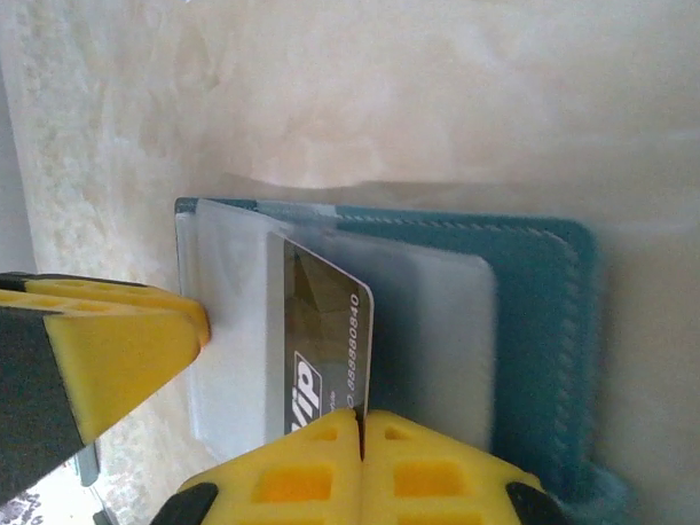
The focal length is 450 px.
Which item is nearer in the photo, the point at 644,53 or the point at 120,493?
the point at 644,53

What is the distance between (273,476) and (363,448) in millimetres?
15

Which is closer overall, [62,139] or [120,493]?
[62,139]

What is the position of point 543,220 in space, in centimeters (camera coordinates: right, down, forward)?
(3.3, -0.7, 7.7)

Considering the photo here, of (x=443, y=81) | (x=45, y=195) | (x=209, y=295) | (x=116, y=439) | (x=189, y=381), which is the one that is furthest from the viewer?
(x=45, y=195)

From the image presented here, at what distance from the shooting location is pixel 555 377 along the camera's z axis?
0.255 feet

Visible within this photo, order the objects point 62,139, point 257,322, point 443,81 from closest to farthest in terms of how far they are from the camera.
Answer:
point 443,81 < point 257,322 < point 62,139

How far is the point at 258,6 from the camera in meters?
0.129

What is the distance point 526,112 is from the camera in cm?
7.7

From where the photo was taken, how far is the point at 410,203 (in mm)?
99

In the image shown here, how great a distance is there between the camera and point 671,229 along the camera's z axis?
0.064m

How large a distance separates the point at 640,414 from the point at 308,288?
74mm

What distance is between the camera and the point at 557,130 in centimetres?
7.3

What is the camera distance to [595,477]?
0.076m

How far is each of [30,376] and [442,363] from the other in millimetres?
104

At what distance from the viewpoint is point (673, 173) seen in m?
0.063

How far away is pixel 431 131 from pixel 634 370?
0.186ft

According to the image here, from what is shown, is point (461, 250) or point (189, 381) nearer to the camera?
point (461, 250)

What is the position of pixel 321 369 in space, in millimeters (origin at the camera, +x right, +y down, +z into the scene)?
(-7, 26, 110)

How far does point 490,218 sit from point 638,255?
0.083 feet

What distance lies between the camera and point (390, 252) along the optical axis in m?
0.100

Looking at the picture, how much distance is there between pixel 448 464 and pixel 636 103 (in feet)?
0.199

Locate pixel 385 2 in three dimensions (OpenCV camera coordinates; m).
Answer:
(0.008, -0.055, 0.095)
